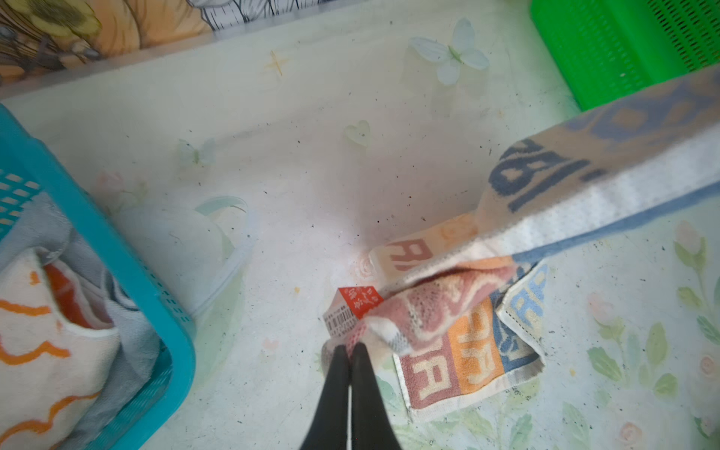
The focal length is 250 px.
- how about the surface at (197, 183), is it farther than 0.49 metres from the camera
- nope
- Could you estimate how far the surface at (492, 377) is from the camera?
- about 0.291 metres
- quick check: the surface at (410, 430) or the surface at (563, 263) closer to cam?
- the surface at (410, 430)
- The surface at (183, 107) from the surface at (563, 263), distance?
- about 0.513 metres
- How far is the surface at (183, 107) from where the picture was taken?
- about 0.302 metres
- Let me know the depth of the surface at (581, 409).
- about 0.302 metres
